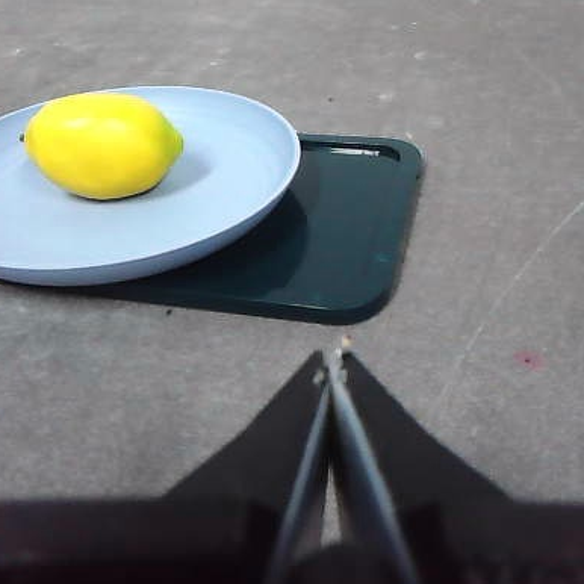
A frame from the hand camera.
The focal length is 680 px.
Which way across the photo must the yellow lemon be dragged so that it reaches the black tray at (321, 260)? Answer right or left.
right
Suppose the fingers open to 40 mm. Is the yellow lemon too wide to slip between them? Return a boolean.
True
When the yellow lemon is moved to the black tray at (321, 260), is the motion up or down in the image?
down
